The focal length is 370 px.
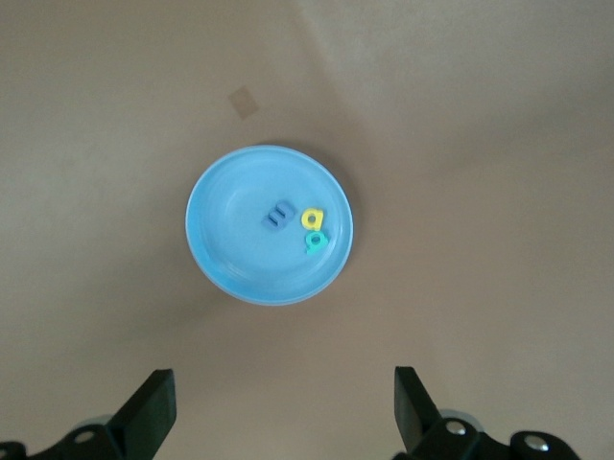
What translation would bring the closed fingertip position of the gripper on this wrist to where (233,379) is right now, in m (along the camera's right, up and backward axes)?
(-0.103, -0.153, -0.386)

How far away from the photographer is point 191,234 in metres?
0.444

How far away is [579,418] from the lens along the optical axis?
0.563m

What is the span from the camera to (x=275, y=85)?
408mm

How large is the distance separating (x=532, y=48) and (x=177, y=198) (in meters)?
0.433

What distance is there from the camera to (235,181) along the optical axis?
0.439m

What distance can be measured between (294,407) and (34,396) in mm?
402

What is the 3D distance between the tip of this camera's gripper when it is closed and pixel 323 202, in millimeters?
300

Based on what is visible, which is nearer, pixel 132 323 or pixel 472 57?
pixel 472 57

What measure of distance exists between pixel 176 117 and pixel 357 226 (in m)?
0.249

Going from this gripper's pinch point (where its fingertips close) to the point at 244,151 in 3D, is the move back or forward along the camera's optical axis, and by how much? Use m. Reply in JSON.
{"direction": "forward", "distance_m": 0.254}

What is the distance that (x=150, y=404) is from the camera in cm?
12.7

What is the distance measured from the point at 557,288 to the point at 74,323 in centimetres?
66.4

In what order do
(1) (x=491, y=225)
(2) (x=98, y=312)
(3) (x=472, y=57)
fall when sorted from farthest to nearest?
(2) (x=98, y=312)
(1) (x=491, y=225)
(3) (x=472, y=57)

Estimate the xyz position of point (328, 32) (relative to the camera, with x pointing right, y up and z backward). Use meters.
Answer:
(0.019, 0.213, -0.389)

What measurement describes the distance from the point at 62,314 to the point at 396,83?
534 mm

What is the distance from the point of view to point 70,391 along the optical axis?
0.565 meters

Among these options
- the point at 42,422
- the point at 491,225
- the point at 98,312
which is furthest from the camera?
the point at 42,422

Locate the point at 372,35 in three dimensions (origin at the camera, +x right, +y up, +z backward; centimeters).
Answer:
(6.6, 20.9, -38.9)

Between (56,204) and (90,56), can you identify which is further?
(56,204)

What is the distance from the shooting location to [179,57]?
0.400 metres

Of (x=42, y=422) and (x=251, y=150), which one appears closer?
(x=251, y=150)

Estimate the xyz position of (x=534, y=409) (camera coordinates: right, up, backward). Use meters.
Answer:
(0.341, -0.267, -0.559)

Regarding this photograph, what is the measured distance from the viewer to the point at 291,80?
406 mm

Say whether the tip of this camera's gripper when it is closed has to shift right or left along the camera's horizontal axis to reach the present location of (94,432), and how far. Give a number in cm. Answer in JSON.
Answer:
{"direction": "left", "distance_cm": 5.1}

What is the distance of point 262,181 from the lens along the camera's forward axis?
17.31 inches

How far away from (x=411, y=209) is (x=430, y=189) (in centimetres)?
3.3
